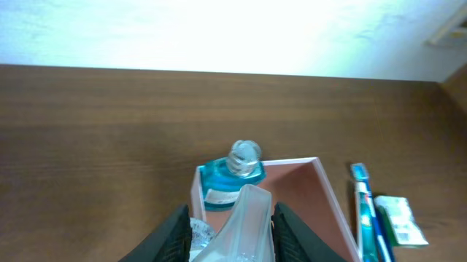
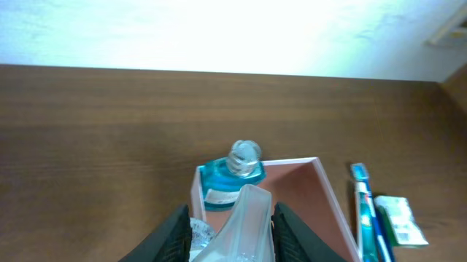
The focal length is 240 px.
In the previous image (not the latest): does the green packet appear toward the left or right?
right
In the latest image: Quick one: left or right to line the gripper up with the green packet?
right
